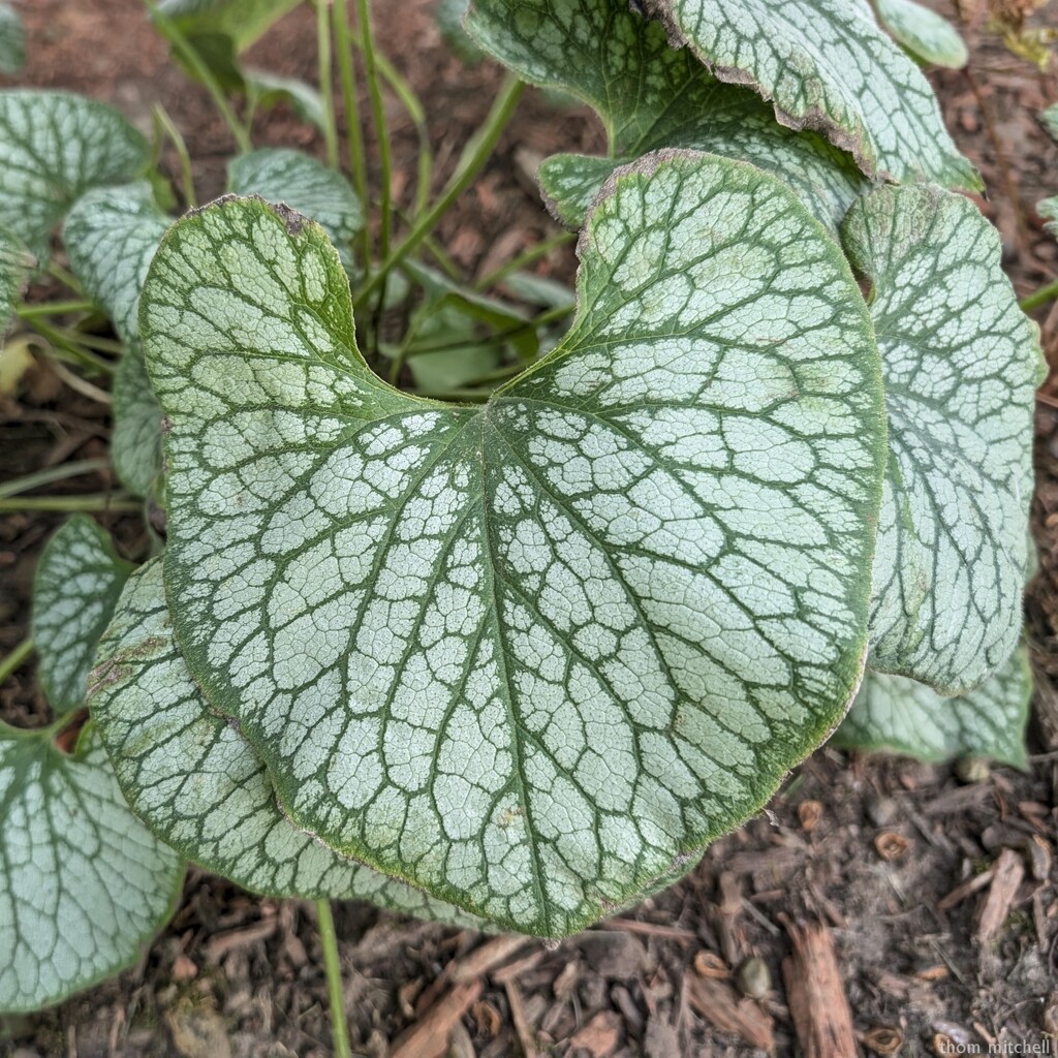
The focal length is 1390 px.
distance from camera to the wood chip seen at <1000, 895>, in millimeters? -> 337 mm, roughly.
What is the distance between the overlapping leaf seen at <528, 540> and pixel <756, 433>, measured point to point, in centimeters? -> My estimate is 4.6 cm.
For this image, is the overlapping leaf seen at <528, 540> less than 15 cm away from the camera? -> No.
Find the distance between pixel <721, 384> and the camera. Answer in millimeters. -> Looks like 256 mm.
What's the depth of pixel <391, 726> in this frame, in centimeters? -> 25.6 cm or so.
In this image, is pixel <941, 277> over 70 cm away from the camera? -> No.
